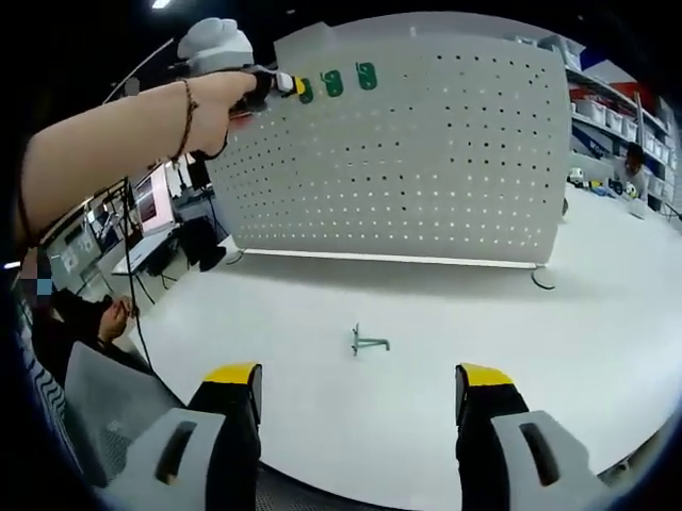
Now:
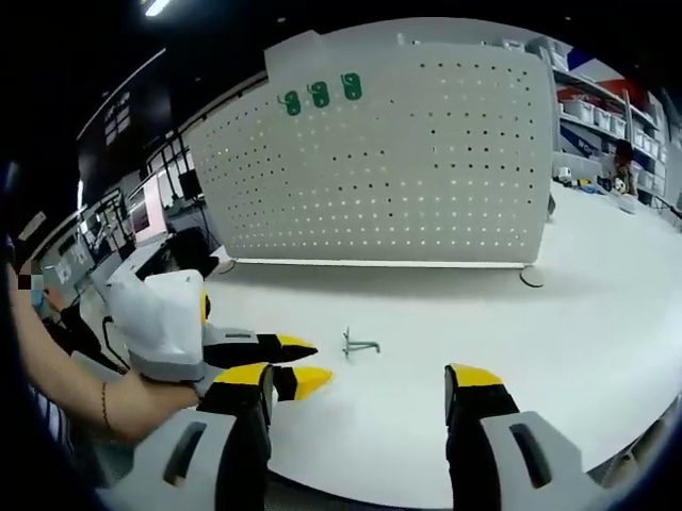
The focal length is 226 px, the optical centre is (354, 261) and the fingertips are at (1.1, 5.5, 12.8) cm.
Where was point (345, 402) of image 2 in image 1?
[351, 401]
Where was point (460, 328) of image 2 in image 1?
[471, 327]
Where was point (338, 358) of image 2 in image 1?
[346, 354]
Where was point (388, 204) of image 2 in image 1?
[401, 198]
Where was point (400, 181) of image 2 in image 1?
[414, 174]
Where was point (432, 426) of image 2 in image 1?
[439, 426]
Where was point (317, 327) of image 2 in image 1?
[325, 322]
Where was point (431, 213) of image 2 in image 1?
[445, 208]
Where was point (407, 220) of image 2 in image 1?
[421, 215]
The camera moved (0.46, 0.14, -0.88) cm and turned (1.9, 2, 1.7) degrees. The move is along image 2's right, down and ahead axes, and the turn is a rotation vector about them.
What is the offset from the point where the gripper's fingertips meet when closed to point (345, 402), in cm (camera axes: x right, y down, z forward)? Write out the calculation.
Match in image 1: (351, 401)
Lens distortion: too large to triangulate
Depth ≈ 21.1 cm
Right of the camera ≈ -1.0 cm
Down from the camera ≈ 15.4 cm
Offset = (right, down, depth) − fingertips = (-1.0, 15.4, 21.1) − (1.1, 5.5, 12.8) = (-2.1, 9.9, 8.3) cm
Would the fingertips close on that exact spot? no
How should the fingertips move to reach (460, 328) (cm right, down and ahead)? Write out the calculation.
Match in image 1: (471, 327)
Lens distortion: too large to triangulate
Depth ≈ 26.5 cm
Right of the camera ≈ 14.0 cm
Down from the camera ≈ 8.8 cm
Offset = (right, down, depth) − fingertips = (14.0, 8.8, 26.5) − (1.1, 5.5, 12.8) = (12.9, 3.3, 13.7) cm
Would the fingertips close on that exact spot? no
